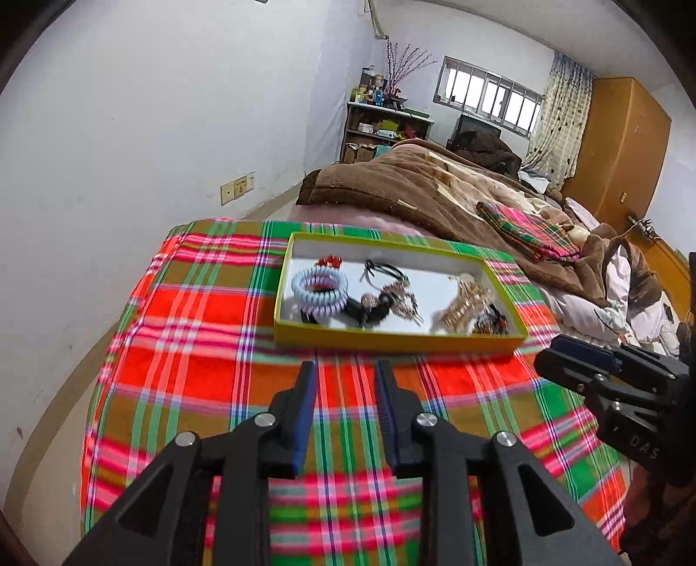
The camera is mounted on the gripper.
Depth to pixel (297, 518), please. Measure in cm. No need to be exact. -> 13 centimeters
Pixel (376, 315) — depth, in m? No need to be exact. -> 0.27 meters
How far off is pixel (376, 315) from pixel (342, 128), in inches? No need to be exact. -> 87 inches
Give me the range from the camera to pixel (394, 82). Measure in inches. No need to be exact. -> 73 inches
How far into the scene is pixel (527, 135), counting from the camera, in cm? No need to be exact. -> 177 centimeters
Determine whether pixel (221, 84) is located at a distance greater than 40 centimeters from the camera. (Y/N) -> Y
